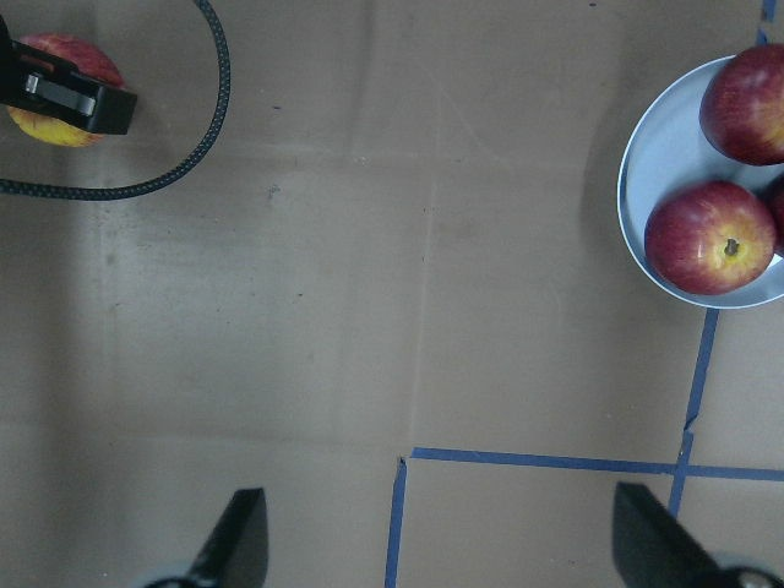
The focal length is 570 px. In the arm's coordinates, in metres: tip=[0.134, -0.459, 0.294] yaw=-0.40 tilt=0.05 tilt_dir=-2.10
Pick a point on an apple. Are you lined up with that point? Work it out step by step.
Apple: at (712, 235)
Spot straight below the gripper: (413, 313)
Gap right in the picture: about 0.193 m
Gap up in the picture: about 0.063 m
Picture right, in the arm's axes = (cos(yaw), sin(yaw)) = (cos(-0.40), sin(-0.40)) = (0.921, -0.389)
Picture up, in the arm's axes = (-sin(yaw), cos(yaw)) = (0.389, 0.921)
Move = gap right * picture right + gap up * picture up = 0.193 * (0.921, -0.389) + 0.063 * (0.389, 0.921) = (0.202, -0.017) m
Goal = tip + move = (0.134, -0.459) + (0.202, -0.017) = (0.336, -0.476) m
Length of the move = sqrt(0.202^2 + (-0.017)^2) = 0.203 m
Lined up (within 0.02 m)? 0.203 >= 0.02, so no
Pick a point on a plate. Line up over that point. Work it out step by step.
Plate: at (668, 156)
Spot straight below the gripper: (413, 313)
Gap right in the picture: about 0.190 m
Gap up in the picture: about 0.120 m
Picture right, in the arm's axes = (cos(yaw), sin(yaw)) = (cos(-0.40), sin(-0.40)) = (0.921, -0.389)
Picture up, in the arm's axes = (-sin(yaw), cos(yaw)) = (0.389, 0.921)
Move = gap right * picture right + gap up * picture up = 0.190 * (0.921, -0.389) + 0.120 * (0.389, 0.921) = (0.222, 0.037) m
Goal = tip + move = (0.134, -0.459) + (0.222, 0.037) = (0.356, -0.422) m
Length of the move = sqrt(0.222^2 + 0.037^2) = 0.225 m
Lined up to begin with (within 0.02 m)? 0.225 >= 0.02, so no
